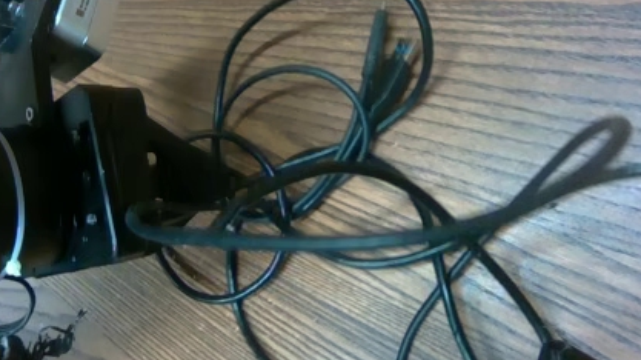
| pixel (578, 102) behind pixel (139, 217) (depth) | 0.034 meters |
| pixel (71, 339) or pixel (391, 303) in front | Pixel (391, 303) |
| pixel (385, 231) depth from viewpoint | 0.243 meters |
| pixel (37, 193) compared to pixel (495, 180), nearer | Pixel (37, 193) |
